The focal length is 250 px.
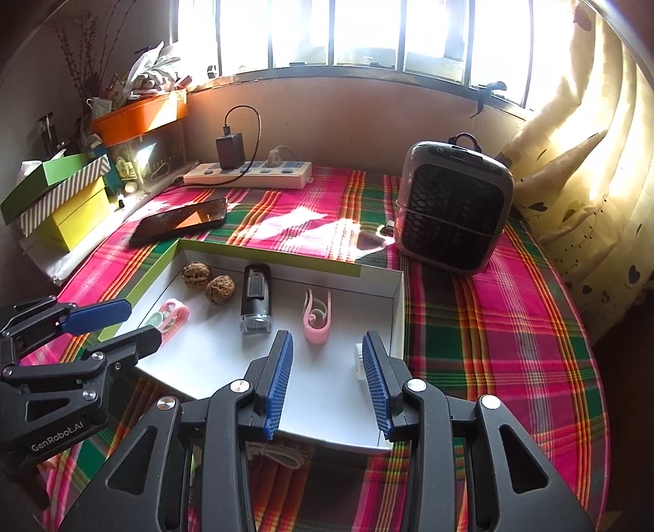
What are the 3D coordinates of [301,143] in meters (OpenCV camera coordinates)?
(-0.053, -0.288, 0.502)

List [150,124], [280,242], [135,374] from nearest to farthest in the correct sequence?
[135,374]
[280,242]
[150,124]

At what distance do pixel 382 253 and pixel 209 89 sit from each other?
58.5cm

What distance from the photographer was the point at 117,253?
28.4cm

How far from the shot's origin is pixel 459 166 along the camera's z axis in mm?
189

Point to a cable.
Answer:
[278,454]

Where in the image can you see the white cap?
[359, 360]

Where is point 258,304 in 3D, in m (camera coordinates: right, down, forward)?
(-0.054, 0.025, 0.201)

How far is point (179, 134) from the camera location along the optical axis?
494 millimetres

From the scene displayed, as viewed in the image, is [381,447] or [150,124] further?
[150,124]

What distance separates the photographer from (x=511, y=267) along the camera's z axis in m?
0.276

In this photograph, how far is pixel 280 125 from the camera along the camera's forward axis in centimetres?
48.4

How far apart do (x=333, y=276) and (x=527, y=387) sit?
0.709ft

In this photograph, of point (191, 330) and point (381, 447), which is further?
point (191, 330)

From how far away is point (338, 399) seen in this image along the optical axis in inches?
6.49

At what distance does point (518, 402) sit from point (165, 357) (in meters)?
0.310

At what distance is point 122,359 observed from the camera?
0.309 ft

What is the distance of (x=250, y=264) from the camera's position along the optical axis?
235 mm
